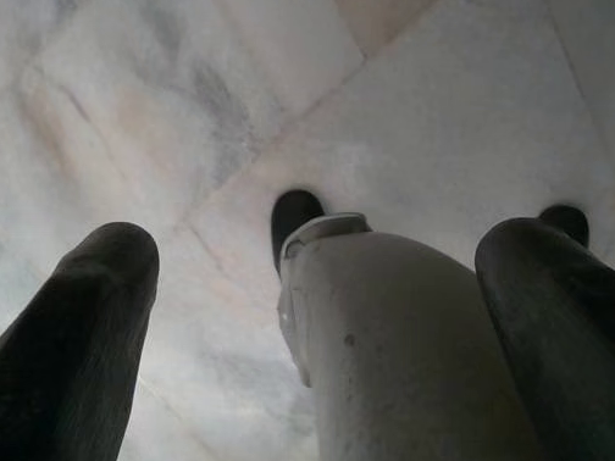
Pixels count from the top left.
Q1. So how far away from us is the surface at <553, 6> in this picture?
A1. 57.1 cm

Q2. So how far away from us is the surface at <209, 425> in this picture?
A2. 62.5 cm

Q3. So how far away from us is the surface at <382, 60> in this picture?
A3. 57.3 cm

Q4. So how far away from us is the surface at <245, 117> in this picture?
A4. 57.6 cm

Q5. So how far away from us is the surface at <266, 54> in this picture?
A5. 56.8 cm

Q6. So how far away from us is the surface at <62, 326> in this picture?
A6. 6.6 cm

